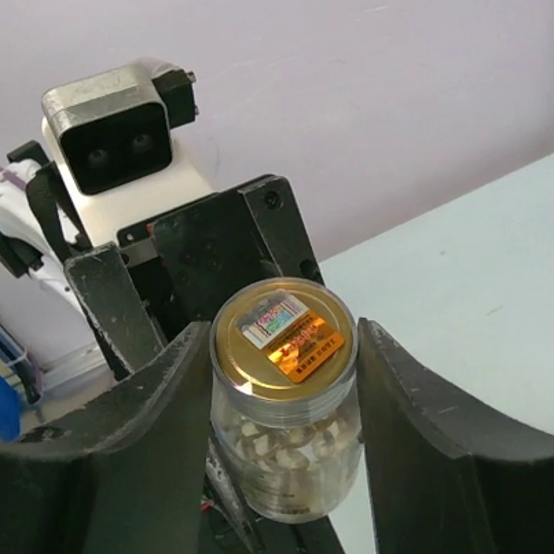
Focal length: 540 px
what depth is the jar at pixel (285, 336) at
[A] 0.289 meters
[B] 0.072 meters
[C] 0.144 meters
C
